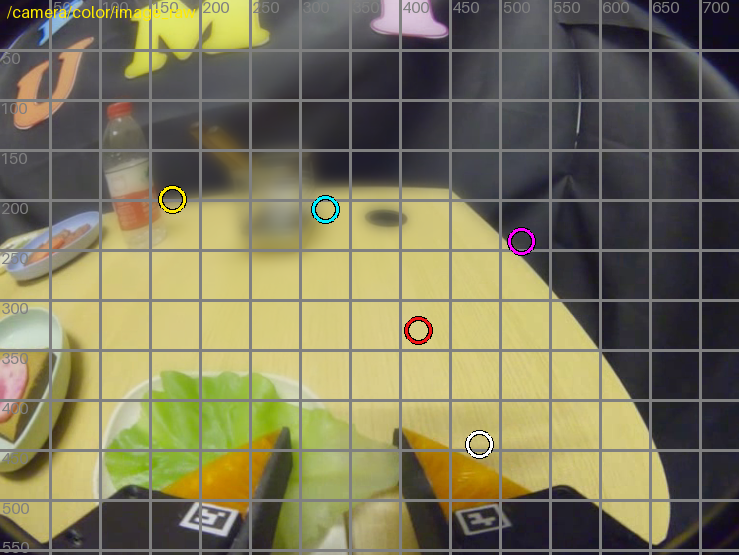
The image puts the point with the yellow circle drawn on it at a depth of 60.5 cm.
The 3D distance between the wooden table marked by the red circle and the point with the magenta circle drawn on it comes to 64.1 cm.
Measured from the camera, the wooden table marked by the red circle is 23.7 cm away.
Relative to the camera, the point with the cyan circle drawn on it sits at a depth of 47.1 cm.
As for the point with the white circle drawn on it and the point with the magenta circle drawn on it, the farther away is the point with the magenta circle drawn on it.
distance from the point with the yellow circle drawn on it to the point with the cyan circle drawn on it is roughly 42.2 cm
